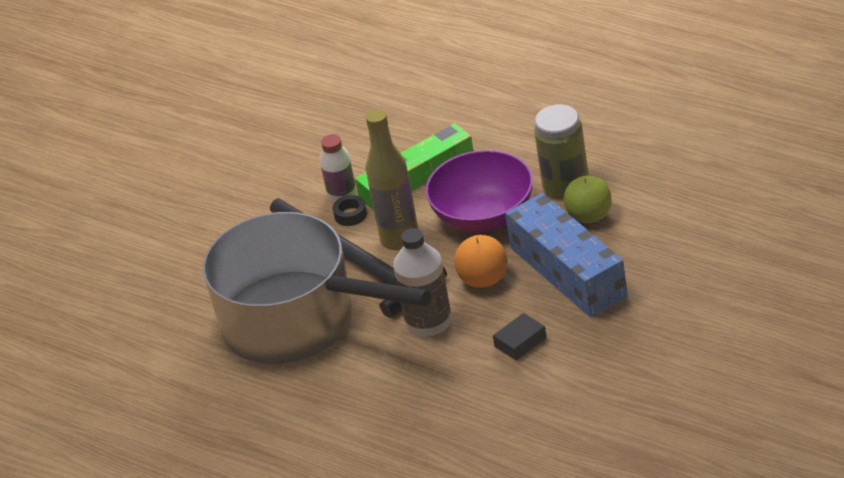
front-most of the box near column 520, row 337, the point at column 17, row 108 = the box near column 520, row 337
farther from lens, the bottle near column 422, row 276 or the point at column 529, row 1 = the point at column 529, row 1
the jar near column 559, row 148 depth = 4.05 m
camera range to the point at column 790, row 95 = 4.23 m
the box near column 520, row 337 distance from the bottle near column 422, row 276 = 0.16 m
the point at column 414, row 136 distance from viewpoint = 4.28 m
camera-to-point at column 58, row 326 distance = 4.06 m
camera range to the point at column 55, row 192 = 4.30 m
